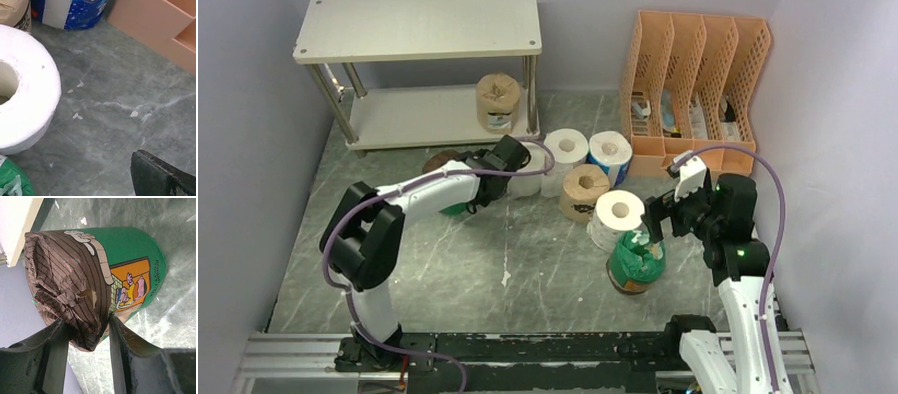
camera-to-point at (98, 178) distance - 33.5 cm.
far object the point at (11, 47) vs the point at (166, 95) - The point at (166, 95).
sensor-to-point at (58, 30) distance - 37.0 cm.
the point at (175, 115) depth estimate - 38.0 cm.
3D dist the point at (38, 115) to the point at (37, 189) - 13.2 cm.
